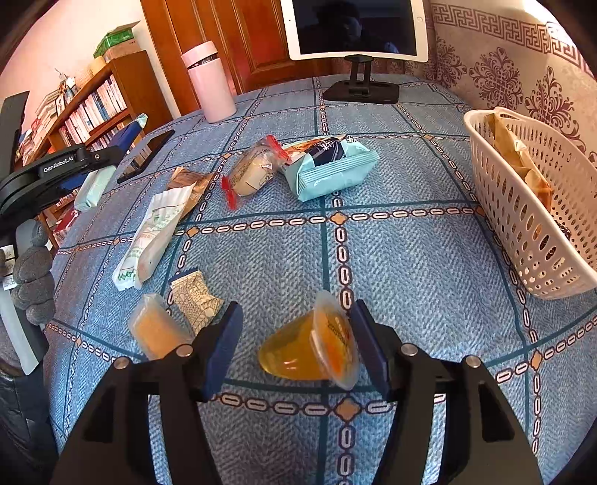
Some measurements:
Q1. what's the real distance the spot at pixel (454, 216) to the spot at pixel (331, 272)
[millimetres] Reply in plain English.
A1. It's about 109 millimetres.

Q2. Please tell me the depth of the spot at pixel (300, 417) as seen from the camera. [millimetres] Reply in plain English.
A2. Its depth is about 93 millimetres.

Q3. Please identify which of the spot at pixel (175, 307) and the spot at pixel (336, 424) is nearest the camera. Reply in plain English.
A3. The spot at pixel (336, 424) is closer.

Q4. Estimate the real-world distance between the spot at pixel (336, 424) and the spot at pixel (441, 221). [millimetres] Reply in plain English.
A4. Just about 152 millimetres.

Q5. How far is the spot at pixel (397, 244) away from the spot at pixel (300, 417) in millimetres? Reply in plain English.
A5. Roughly 122 millimetres.

